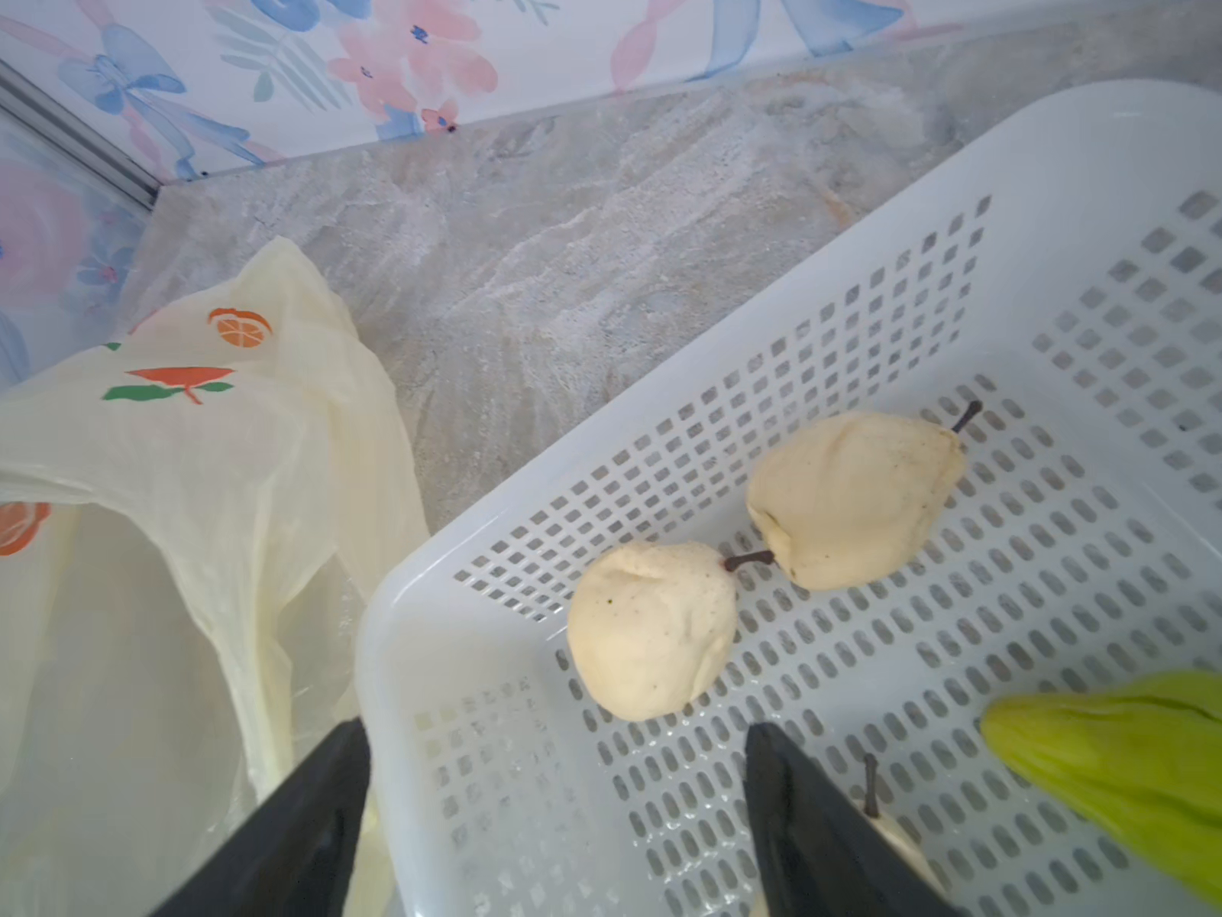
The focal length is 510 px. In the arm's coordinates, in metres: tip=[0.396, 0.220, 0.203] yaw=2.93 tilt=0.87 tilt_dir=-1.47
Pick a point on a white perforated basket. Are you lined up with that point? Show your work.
White perforated basket: pixel (736, 357)
Spot straight below the gripper: (677, 701)
Offset right in the picture: about 0.038 m
Offset up in the picture: about 0.122 m
Picture right, in the arm's axes = (cos(yaw), sin(yaw)) = (cos(2.93), sin(2.93)) = (-0.978, 0.210)
Picture up, in the arm's axes = (-sin(yaw), cos(yaw)) = (-0.210, -0.978)
Move = offset right * picture right + offset up * picture up = 0.038 * (-0.978, 0.210) + 0.122 * (-0.210, -0.978) = (-0.063, -0.111) m
New position = tip + move = (0.396, 0.220) + (-0.063, -0.111) = (0.333, 0.109) m
Length of the move = sqrt((-0.063)^2 + (-0.111)^2) = 0.128 m
Lined up (within 0.02 m)? 0.128 >= 0.02, so no
